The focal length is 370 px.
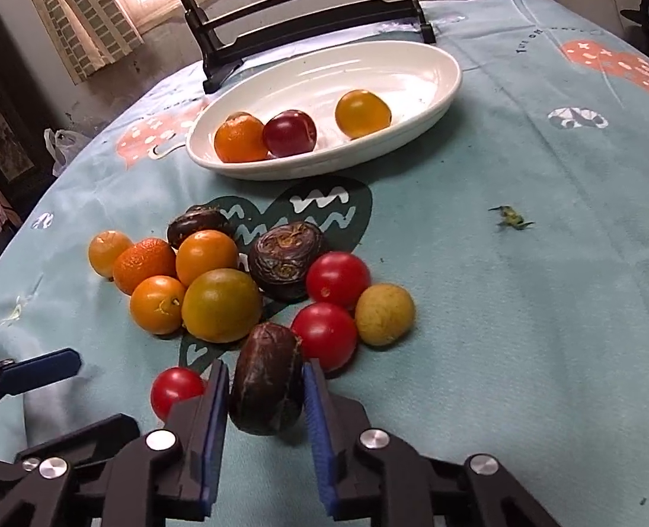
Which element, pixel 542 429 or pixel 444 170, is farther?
pixel 444 170

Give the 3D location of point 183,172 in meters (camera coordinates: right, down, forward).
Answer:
(-0.135, -0.091, 0.329)

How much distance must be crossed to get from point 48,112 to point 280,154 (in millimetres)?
1663

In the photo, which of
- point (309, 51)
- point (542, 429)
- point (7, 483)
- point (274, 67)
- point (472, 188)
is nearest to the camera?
point (7, 483)

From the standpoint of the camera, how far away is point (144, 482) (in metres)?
0.06

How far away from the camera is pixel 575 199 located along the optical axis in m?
0.17

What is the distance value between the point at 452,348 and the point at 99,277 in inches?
10.57

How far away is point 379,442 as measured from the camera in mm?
76

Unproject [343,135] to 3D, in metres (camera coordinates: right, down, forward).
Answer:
(0.017, -0.103, 0.280)

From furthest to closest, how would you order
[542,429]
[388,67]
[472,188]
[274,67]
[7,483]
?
[274,67], [388,67], [472,188], [542,429], [7,483]

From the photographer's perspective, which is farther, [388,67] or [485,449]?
[388,67]

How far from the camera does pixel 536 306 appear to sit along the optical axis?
0.14 metres

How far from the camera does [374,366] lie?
0.15 metres

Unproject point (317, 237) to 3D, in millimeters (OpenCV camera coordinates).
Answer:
(-3, -14, 194)

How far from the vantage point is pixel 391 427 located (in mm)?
131

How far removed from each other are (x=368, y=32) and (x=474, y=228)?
49.5 centimetres

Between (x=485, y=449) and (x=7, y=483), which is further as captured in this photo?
(x=485, y=449)

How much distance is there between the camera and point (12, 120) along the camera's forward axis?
105.8 cm

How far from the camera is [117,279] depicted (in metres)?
0.21

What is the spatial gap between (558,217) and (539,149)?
2.65 inches

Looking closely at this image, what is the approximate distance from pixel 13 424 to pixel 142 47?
1.37 meters

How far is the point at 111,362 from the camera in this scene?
0.19 meters

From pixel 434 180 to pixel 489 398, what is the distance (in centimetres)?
14.2
